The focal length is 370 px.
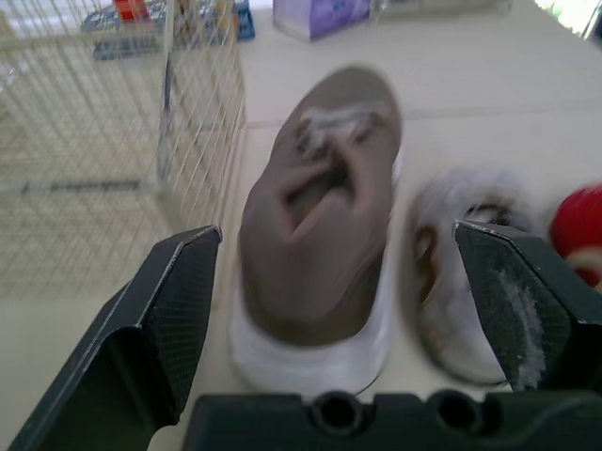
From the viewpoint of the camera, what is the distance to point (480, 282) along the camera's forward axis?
0.294 feet

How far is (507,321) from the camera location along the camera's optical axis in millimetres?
77

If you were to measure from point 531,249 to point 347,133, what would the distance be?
116 millimetres

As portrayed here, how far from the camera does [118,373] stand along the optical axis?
5.9 centimetres

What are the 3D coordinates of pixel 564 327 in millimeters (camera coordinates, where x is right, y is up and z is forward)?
(43, -17, 60)

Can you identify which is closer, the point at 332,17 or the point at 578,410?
the point at 578,410

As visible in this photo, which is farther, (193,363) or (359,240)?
(359,240)

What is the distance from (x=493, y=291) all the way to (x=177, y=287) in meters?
0.069

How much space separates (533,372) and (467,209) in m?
0.141

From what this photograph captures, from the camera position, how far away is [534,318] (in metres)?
0.068

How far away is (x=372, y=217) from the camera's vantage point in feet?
0.445

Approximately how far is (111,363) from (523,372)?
76 mm

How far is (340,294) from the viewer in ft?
0.414

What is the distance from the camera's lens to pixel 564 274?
0.221ft

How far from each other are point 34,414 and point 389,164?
6.10 inches

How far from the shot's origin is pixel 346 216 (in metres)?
0.131

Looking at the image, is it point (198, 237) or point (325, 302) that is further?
point (325, 302)

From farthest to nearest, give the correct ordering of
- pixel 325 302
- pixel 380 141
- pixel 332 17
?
pixel 332 17 → pixel 380 141 → pixel 325 302

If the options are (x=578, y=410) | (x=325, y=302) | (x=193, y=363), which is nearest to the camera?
(x=578, y=410)

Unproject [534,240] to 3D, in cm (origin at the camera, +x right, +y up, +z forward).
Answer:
(4.9, -0.3, 7.8)

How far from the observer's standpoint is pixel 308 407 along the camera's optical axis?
0.185 ft

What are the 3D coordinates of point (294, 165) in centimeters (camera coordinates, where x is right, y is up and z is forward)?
(-0.5, 2.8, 16.5)
